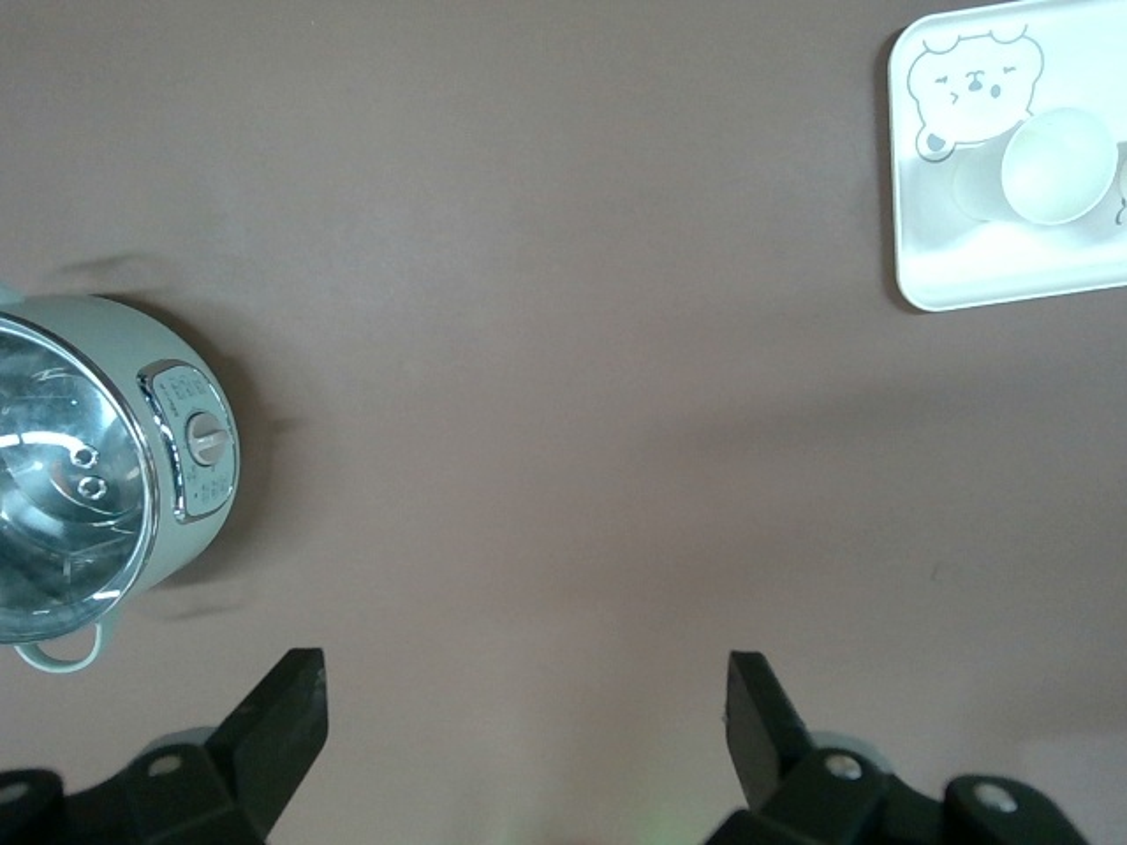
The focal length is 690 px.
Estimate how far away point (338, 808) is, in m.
0.67
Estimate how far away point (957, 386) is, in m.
0.57
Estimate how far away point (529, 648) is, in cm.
63.1
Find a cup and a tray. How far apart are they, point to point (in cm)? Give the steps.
Cup: at (1043, 175), depth ≈ 48.0 cm
Tray: at (1034, 57), depth ≈ 52.0 cm
Difference across the image ≈ 10.8 cm
Depth difference = 52.0 − 48.0 = 4.0 cm
Distance = √(difference across the image² + depth difference²) = √(10.8² + 4.0²) = 11.5 cm
